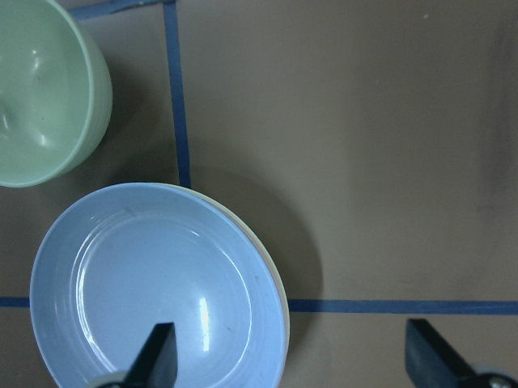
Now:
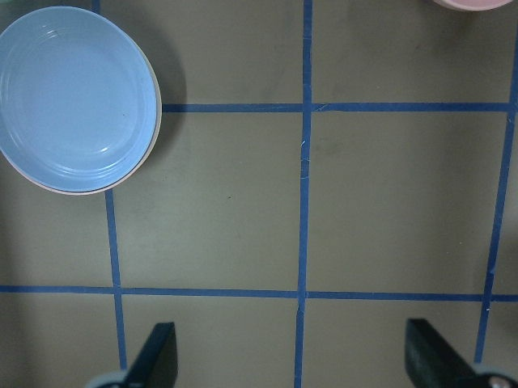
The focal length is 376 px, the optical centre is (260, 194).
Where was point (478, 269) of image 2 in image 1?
out of view
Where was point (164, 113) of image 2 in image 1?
[289, 313]
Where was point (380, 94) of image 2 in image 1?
out of view
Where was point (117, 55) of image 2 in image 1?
[217, 236]
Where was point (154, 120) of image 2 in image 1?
[281, 342]
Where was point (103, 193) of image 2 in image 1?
out of view
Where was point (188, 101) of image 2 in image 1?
[325, 295]
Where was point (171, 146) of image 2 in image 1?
[301, 363]
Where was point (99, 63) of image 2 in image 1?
[190, 245]
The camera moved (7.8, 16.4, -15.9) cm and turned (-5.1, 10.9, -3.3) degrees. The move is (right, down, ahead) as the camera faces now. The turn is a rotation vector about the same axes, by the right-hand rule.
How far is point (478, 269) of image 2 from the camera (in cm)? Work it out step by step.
In image 1: out of view, so can't triangulate
Depth ≈ 47.4 cm
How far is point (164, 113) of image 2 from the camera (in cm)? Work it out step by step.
In image 1: (289, 313)
Lens distortion: small
Corrected for the turn = (289, 313) rotated by (5.1, -10.9, 3.3) degrees = (212, 277)
Parallax in y = 277 − 113 = 164 px
Pixels from centre = 277 − 194 = 83 px
Depth = (focal length × move down − pixels from centre × move ahead) ÷ parallax = (376 × 16.4 − 83 × (-15.9)) ÷ 164 = (6166.4 − (-1319.7)) ÷ 164 = 7486.1 ÷ 164 = 45.6 cm
